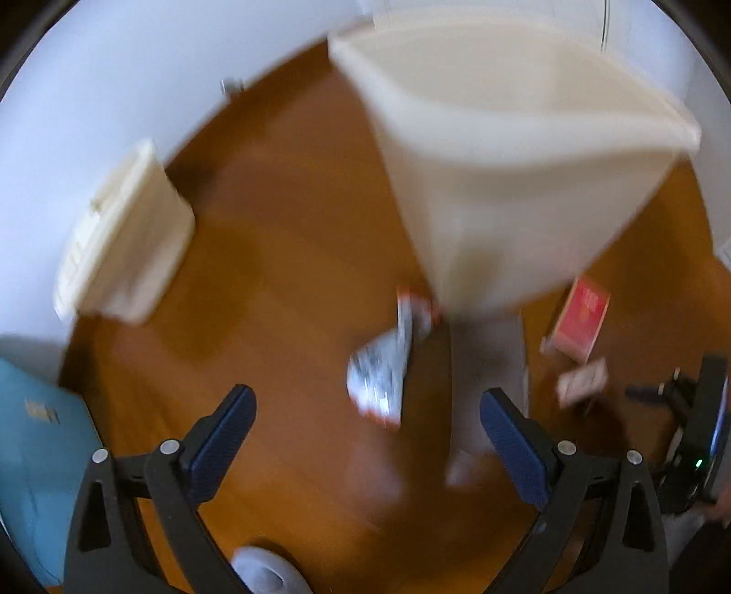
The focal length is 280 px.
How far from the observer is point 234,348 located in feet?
1.200

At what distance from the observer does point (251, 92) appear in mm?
603

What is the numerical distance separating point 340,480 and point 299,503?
2.71 inches

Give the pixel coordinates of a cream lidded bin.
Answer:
[123, 233]

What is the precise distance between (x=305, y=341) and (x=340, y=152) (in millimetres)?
336

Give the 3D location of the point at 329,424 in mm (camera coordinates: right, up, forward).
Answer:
(-42, -135, 304)

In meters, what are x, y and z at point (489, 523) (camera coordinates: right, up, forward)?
(0.139, -0.244, 0.225)

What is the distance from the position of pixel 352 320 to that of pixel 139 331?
1.523ft

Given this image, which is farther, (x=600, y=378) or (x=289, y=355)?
(x=289, y=355)

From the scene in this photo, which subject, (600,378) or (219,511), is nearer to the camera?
(600,378)

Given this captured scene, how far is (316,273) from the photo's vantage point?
14.68 inches

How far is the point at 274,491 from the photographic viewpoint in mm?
288

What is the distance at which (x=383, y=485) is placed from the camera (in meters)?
0.267

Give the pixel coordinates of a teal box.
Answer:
(31, 465)

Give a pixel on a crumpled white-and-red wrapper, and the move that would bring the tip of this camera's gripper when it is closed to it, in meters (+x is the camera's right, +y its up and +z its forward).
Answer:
[383, 365], offset (0.018, -0.027, 0.163)

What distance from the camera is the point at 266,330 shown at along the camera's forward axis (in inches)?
14.28

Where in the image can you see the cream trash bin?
[512, 183]

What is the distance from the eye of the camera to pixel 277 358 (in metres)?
0.347

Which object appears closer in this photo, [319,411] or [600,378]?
[600,378]

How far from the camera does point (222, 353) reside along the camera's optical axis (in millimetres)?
368

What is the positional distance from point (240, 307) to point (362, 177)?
0.895 ft
